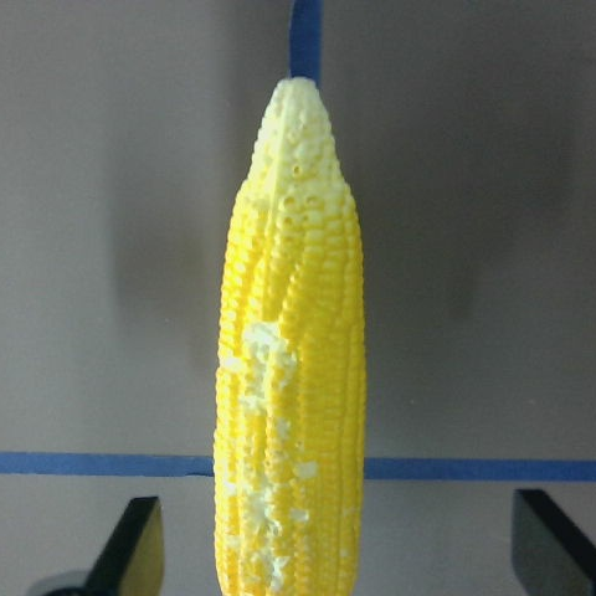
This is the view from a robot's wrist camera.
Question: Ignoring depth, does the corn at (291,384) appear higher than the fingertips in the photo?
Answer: yes

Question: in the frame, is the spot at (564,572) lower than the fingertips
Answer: yes

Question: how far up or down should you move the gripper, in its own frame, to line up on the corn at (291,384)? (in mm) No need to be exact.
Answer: up 31

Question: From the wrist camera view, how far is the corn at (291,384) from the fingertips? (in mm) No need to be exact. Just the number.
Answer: 36

